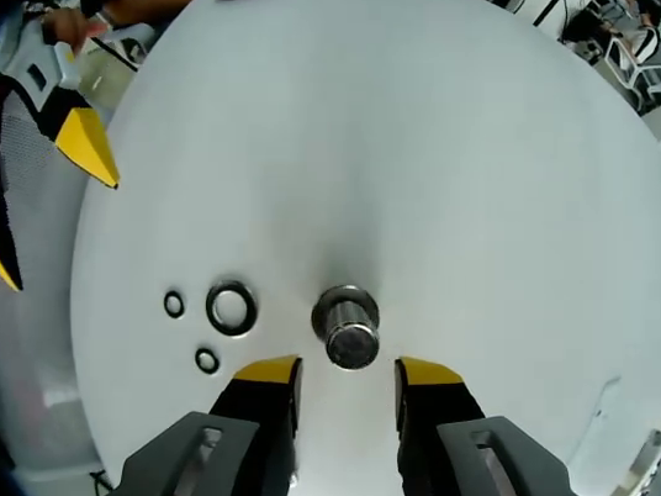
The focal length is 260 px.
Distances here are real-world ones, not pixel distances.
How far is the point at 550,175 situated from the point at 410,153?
0.129 meters

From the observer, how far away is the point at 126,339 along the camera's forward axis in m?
0.149

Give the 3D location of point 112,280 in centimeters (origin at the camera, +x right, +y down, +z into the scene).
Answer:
(-17.1, 2.6, 15.2)

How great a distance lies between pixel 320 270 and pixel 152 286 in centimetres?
11.9

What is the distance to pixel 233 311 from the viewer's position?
0.149m

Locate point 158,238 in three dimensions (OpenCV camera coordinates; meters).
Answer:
(-0.119, -0.006, 0.153)

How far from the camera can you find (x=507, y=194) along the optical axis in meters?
0.151

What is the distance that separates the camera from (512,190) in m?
0.151

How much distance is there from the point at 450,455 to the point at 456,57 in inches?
10.08

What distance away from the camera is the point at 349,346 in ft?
0.267

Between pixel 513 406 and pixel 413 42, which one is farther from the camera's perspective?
pixel 413 42

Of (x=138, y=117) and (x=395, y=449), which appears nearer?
(x=395, y=449)

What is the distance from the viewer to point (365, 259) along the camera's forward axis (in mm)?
150

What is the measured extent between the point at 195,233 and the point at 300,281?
0.075 metres

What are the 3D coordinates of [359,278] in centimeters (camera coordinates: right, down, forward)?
(1.7, 1.7, 14.9)

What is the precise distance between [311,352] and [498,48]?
1.035 ft

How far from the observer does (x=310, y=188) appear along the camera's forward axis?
0.154 metres

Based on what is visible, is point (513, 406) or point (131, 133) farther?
point (131, 133)

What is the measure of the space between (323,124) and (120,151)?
0.178 m

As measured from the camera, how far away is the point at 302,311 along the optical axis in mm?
148

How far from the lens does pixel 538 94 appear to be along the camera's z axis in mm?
157
